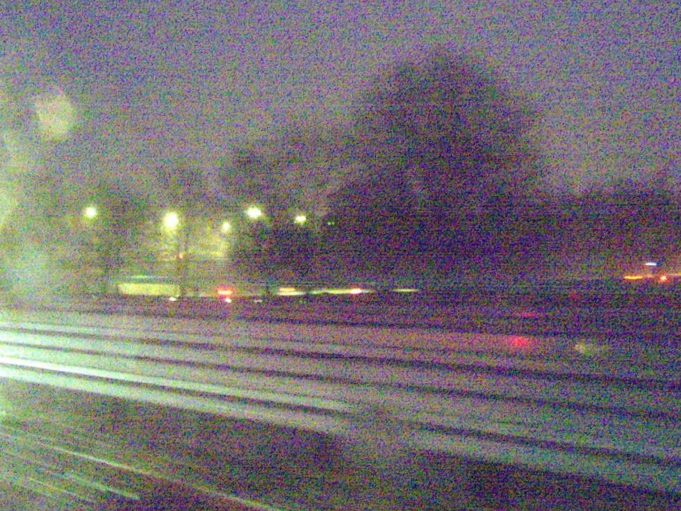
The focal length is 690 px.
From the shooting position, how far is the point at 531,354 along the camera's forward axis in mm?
3335

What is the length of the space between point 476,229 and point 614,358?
35.2m

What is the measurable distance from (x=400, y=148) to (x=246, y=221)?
8674 mm

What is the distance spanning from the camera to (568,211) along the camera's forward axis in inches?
1353

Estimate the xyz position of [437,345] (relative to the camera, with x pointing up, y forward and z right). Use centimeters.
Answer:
(-45, 359, 48)

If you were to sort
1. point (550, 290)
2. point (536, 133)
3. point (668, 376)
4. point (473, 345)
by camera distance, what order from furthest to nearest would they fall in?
point (536, 133), point (550, 290), point (473, 345), point (668, 376)

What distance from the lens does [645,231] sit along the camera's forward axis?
2488 inches

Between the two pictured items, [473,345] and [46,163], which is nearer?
[473,345]

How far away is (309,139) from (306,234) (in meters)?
5.28

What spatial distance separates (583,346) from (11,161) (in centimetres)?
5250

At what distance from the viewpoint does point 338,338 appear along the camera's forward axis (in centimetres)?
390

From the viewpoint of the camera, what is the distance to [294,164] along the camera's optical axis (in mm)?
38872

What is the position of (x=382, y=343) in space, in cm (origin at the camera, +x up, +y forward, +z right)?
(-46, 376, 22)

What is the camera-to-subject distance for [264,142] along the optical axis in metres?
39.2

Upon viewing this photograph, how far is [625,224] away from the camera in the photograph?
2619 inches

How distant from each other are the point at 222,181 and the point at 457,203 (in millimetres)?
12355

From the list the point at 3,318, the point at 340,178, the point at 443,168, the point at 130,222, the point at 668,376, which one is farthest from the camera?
the point at 130,222

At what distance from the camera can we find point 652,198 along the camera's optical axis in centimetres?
6461

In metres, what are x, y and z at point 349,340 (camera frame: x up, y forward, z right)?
(-0.46, 3.87, 0.04)

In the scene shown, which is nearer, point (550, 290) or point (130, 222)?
point (550, 290)

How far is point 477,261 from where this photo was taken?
38.6 metres

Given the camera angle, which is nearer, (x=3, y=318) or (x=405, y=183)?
(x=3, y=318)

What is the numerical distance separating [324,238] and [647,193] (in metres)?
40.7
